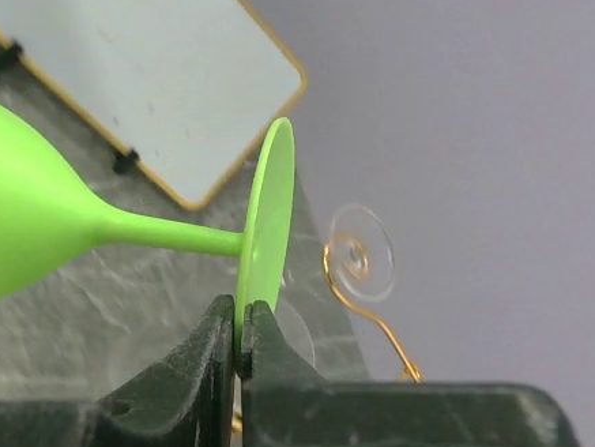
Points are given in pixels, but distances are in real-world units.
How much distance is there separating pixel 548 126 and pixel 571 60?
64 mm

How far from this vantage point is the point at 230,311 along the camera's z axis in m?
0.131

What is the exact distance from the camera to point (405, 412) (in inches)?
1.31

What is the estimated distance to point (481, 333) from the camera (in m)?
0.644

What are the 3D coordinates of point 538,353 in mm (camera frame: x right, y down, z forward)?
(266, 144, 602)

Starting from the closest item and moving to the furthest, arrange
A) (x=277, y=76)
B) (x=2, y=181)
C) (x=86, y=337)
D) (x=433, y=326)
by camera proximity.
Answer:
(x=2, y=181) → (x=86, y=337) → (x=277, y=76) → (x=433, y=326)

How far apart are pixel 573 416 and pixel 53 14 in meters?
0.680

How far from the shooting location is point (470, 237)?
63.5 centimetres

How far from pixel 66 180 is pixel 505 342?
58.0 centimetres

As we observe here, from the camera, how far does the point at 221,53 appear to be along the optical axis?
0.585 metres

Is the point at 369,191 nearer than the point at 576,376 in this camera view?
No

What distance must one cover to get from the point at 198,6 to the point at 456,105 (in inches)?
12.02

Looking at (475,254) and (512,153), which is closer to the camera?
(512,153)

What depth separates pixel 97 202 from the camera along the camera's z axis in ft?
0.523

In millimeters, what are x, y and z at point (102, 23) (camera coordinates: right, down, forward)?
(-195, -200, 530)

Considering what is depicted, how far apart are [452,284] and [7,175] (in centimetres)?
58.4

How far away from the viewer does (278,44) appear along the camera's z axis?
0.612 metres

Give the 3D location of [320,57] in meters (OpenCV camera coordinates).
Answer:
(0.030, -0.222, 0.731)

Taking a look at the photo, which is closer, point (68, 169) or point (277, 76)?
point (68, 169)

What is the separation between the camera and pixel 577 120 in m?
0.543

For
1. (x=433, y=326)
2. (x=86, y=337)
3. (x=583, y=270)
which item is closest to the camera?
(x=86, y=337)

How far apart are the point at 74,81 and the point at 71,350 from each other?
0.265 m

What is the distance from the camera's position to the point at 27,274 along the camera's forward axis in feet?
0.511
